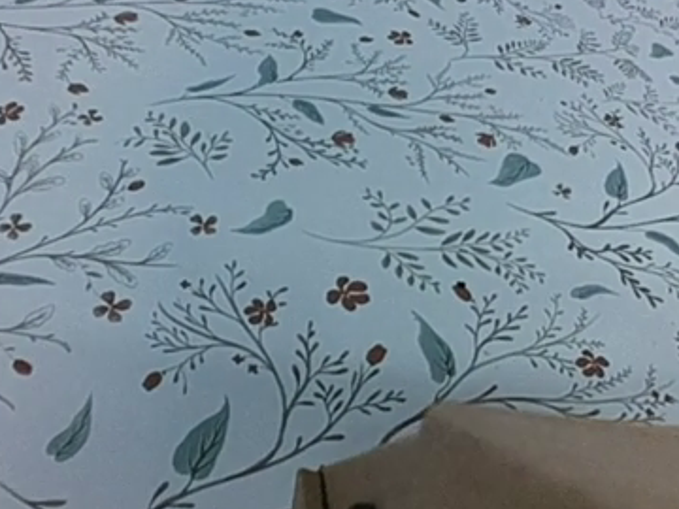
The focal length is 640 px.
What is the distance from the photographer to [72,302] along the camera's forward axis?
23.6cm

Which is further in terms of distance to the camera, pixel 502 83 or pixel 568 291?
pixel 502 83

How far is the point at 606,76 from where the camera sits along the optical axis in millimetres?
396

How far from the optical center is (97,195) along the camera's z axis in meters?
0.272

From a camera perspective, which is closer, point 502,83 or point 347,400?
point 347,400

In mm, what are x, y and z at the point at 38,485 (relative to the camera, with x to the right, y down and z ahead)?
(-100, 78, 190)

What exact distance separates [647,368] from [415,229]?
0.393 feet

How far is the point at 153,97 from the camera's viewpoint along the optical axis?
318mm

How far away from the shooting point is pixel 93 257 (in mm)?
251

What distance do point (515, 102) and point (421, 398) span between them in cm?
20.4

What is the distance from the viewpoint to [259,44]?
1.180 feet

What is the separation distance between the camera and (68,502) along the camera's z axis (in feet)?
0.618

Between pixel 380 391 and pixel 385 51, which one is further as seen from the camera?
pixel 385 51

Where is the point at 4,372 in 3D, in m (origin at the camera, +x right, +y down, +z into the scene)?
(-0.123, 0.045, 0.213)

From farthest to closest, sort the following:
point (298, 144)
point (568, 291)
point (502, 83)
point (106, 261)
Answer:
point (502, 83) > point (298, 144) > point (568, 291) > point (106, 261)

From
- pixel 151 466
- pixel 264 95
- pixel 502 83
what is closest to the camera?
pixel 151 466

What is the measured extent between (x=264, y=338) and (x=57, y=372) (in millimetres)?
79

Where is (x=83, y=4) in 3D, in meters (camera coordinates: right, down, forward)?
(-0.165, -0.155, 0.366)

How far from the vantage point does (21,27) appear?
0.344m

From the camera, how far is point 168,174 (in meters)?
0.285

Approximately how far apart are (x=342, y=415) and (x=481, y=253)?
0.335ft

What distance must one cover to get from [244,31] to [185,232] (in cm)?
16.1

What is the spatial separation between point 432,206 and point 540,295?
6.5cm
